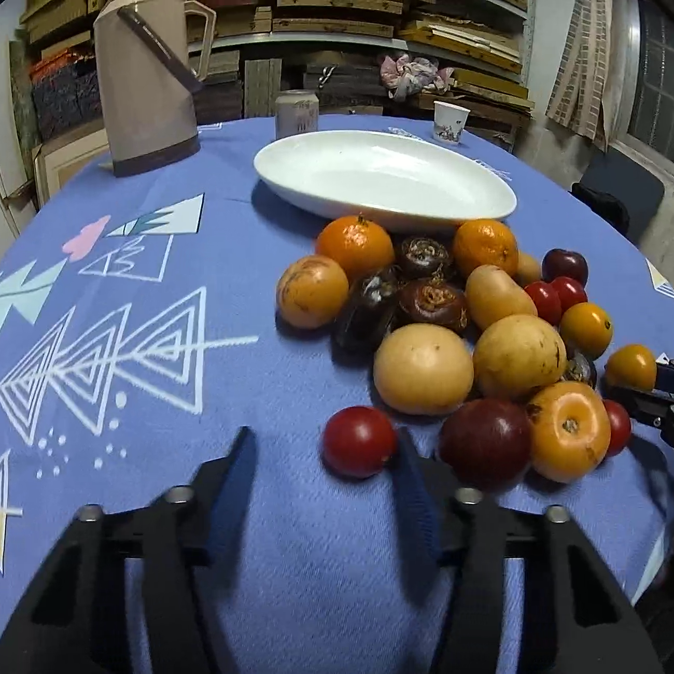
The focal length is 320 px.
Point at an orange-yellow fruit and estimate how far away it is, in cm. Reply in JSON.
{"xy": [311, 296], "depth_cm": 14.5}
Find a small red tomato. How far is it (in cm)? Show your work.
Pixel: (360, 438)
Endpoints: (322, 442), (396, 442)
Size in pixels = 396 - 322 = 74 px
Real size ≈ 2.7 cm
Depth = focal length * real size / size in pixels = 320 * 2.7 / 74 = 11.7 cm
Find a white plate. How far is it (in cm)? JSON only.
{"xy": [406, 183], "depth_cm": 29.5}
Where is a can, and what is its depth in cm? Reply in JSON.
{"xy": [296, 106], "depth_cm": 34.7}
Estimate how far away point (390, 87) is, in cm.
102.6
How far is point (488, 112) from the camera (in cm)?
109.4
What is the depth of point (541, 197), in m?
0.350
